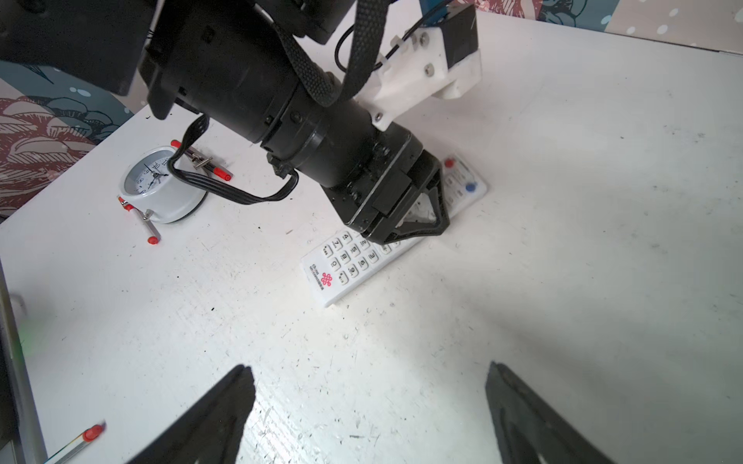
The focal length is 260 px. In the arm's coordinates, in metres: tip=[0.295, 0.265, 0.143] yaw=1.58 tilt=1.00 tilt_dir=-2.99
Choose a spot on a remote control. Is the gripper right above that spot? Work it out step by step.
Remote control: at (350, 260)
Where the gripper would land: (404, 381)
Offset right in the picture: about -0.042 m
Offset up in the picture: about 0.095 m
Picture right, in the arm's axes = (cos(yaw), sin(yaw)) = (cos(1.58), sin(1.58)) = (-0.009, 1.000)
Picture up, in the arm's axes = (-sin(yaw), cos(yaw)) = (-1.000, -0.009)
Move = offset right * picture right + offset up * picture up = -0.042 * (-0.009, 1.000) + 0.095 * (-1.000, -0.009) = (-0.095, -0.043) m
New position = tip + move = (0.295, 0.265) + (-0.095, -0.043) = (0.200, 0.222) m
Length of the move = sqrt((-0.095)^2 + (-0.043)^2) = 0.104 m
Lined up (within 0.02 m)? 0.104 >= 0.02, so no
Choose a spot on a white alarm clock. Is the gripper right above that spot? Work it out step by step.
White alarm clock: at (161, 188)
Where the gripper would land: (404, 381)
Offset right in the picture: about -0.255 m
Offset up in the picture: about 0.182 m
Picture right, in the arm's axes = (cos(yaw), sin(yaw)) = (cos(1.58), sin(1.58)) = (-0.009, 1.000)
Picture up, in the arm's axes = (-sin(yaw), cos(yaw)) = (-1.000, -0.009)
Move = offset right * picture right + offset up * picture up = -0.255 * (-0.009, 1.000) + 0.182 * (-1.000, -0.009) = (-0.180, -0.257) m
New position = tip + move = (0.295, 0.265) + (-0.180, -0.257) = (0.115, 0.008) m
Length of the move = sqrt((-0.180)^2 + (-0.257)^2) = 0.314 m
Lined up (within 0.02 m)? 0.314 >= 0.02, so no
